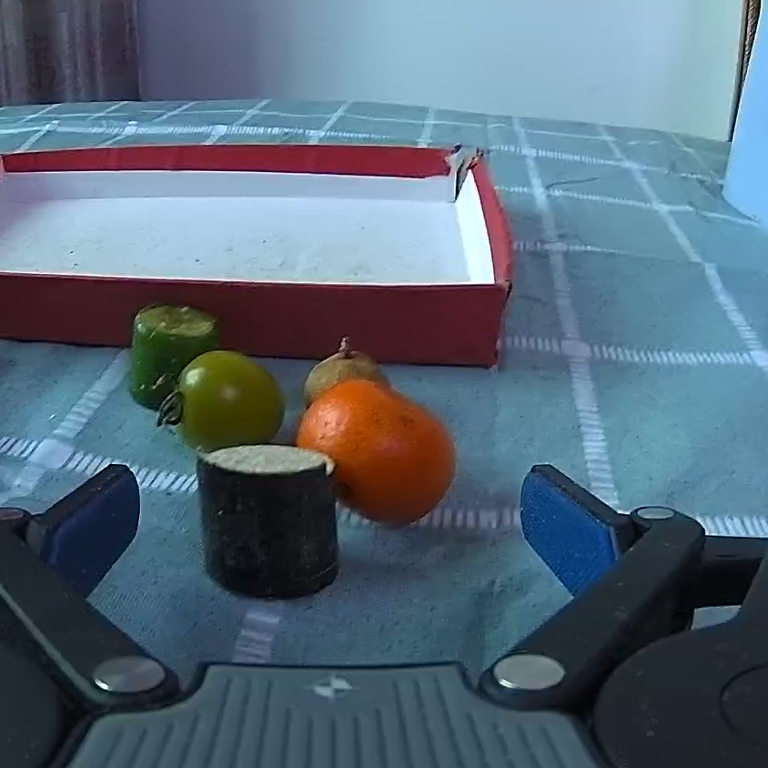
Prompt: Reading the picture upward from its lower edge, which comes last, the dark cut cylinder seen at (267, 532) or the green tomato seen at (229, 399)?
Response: the green tomato

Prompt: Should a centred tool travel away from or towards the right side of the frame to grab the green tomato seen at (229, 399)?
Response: away from

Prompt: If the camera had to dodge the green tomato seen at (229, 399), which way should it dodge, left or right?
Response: right

